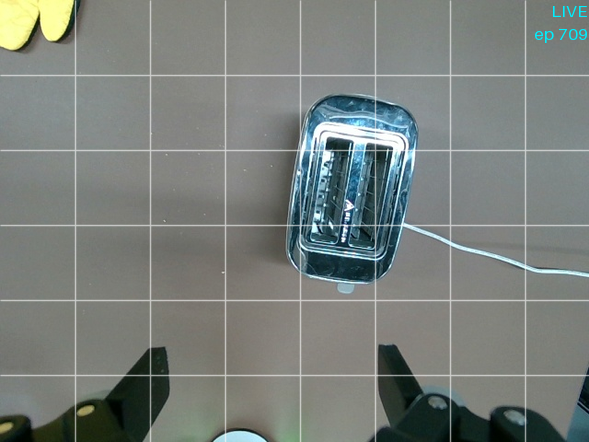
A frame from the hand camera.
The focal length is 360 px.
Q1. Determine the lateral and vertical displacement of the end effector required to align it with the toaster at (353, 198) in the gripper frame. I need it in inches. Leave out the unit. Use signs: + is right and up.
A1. [3.4, 2.2]

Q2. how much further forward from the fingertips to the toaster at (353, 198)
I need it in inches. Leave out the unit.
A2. 12.0

